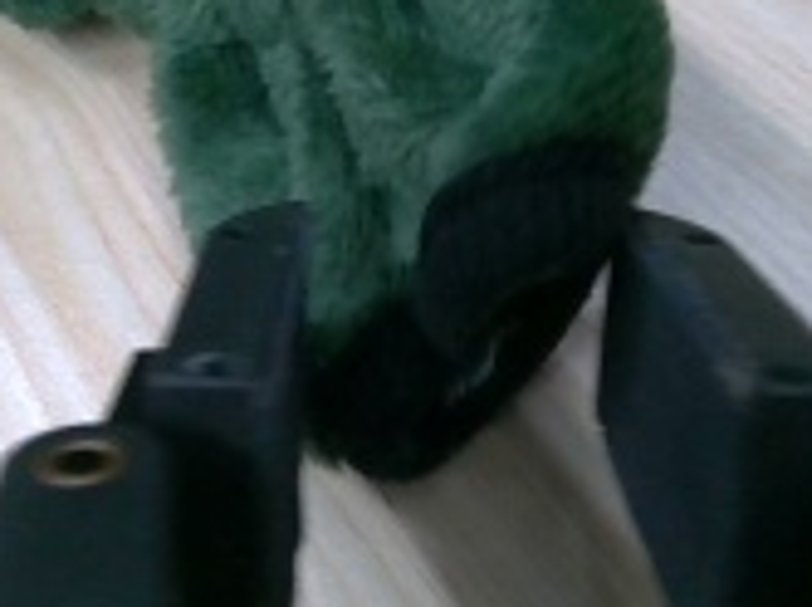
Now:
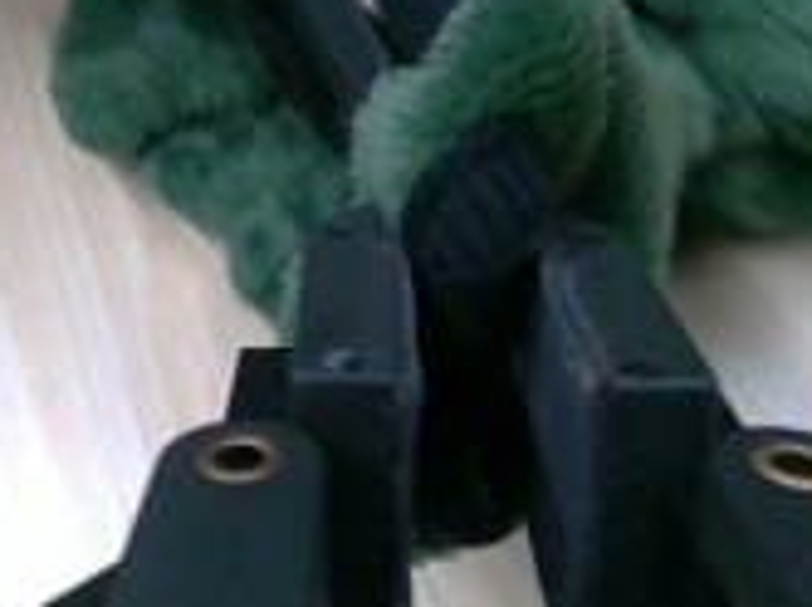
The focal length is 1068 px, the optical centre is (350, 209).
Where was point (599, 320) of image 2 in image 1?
on the gripper
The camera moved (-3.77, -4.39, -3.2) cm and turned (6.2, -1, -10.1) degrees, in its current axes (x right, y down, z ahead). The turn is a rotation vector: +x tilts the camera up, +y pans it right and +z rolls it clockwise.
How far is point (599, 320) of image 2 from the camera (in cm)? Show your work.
Match in image 1: it moves with the camera, so can't triangulate
Estimated depth ≈ 7.8 cm
